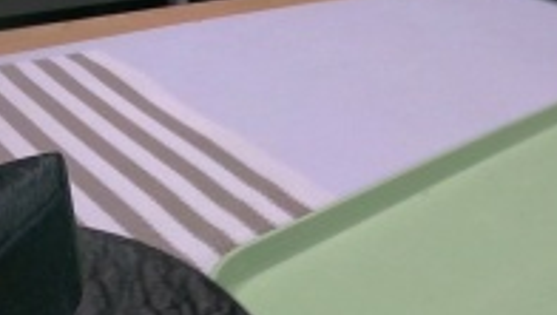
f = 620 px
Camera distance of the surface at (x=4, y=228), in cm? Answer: 7.4 centimetres
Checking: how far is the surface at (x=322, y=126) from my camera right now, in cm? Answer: 37.7 centimetres
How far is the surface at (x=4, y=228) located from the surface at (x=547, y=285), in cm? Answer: 24.0 centimetres
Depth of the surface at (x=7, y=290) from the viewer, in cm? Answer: 7.2 centimetres
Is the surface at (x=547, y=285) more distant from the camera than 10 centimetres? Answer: yep
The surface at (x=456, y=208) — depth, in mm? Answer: 301 millimetres
